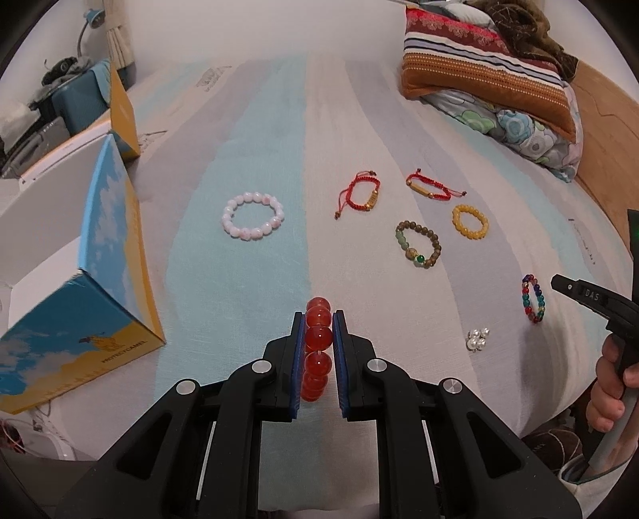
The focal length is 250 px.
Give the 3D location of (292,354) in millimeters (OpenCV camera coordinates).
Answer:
(-9, 34, 86)

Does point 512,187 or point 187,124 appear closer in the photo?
point 512,187

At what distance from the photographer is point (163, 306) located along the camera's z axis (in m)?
0.20

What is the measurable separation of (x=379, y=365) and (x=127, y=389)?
218mm

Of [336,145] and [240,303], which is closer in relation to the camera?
[240,303]

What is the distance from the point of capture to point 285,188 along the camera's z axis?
0.988 feet

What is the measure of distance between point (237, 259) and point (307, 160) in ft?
0.66

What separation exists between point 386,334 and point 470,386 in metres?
0.10

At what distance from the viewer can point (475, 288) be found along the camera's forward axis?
0.774 ft

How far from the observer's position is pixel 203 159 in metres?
0.34

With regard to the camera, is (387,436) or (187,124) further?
(187,124)

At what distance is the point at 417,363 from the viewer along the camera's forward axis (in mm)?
189

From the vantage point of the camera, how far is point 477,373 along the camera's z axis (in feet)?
0.60

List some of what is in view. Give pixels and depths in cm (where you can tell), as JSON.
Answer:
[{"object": "striped bed sheet", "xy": [256, 168], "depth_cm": 32.8}, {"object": "red glass-bead bracelet", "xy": [318, 347]}]

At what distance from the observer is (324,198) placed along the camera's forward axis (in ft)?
0.96

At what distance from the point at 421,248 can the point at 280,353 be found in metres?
0.22

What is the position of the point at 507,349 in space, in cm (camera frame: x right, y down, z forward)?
(20.7, 9.4, 19.6)

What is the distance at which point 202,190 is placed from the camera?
0.29 metres
